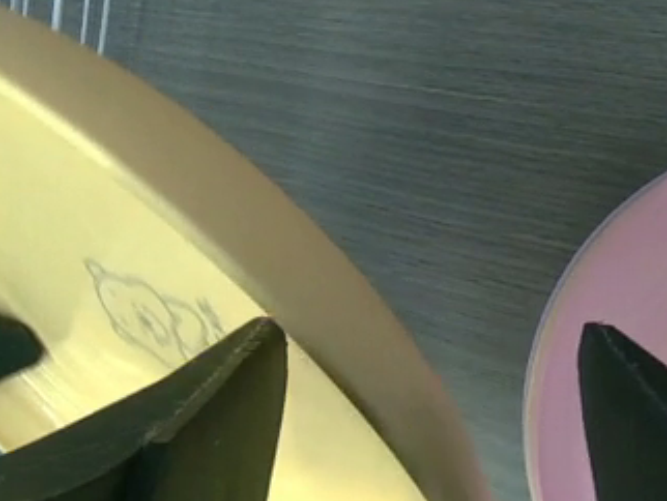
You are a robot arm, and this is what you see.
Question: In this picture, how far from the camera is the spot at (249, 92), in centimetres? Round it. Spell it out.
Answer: Forty-one centimetres.

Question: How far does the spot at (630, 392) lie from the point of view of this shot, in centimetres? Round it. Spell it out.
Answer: Ten centimetres.

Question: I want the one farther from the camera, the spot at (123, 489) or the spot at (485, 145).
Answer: The spot at (485, 145).

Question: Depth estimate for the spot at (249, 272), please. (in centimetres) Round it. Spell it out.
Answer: Twelve centimetres.

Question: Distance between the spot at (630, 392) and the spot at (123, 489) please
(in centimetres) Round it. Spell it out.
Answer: Six centimetres.

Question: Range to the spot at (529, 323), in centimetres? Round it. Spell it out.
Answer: Thirty-one centimetres.

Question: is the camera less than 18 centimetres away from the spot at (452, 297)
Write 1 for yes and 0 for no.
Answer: 0

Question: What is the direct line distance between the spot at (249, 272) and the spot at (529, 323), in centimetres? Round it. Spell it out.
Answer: Twenty-one centimetres.

